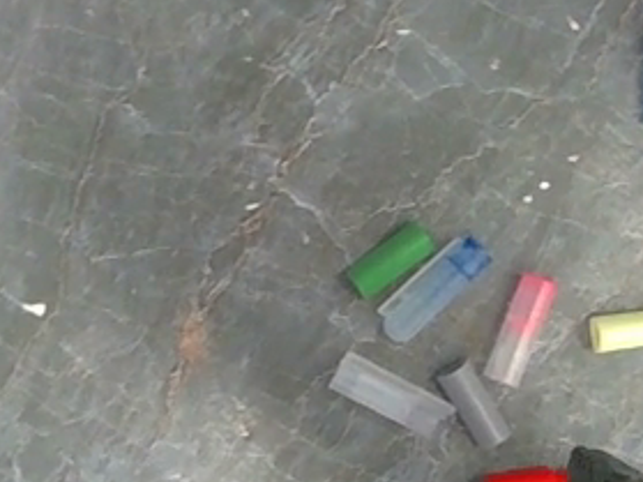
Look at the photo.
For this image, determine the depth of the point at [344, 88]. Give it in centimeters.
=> Approximately 35.5cm
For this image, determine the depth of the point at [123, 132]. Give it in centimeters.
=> Approximately 35.4cm
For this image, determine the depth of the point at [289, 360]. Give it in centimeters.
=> Approximately 35.3cm
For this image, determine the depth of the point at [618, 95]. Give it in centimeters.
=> Approximately 35.6cm
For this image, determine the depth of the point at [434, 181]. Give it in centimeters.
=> Approximately 35.5cm
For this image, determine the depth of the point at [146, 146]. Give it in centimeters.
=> Approximately 35.4cm
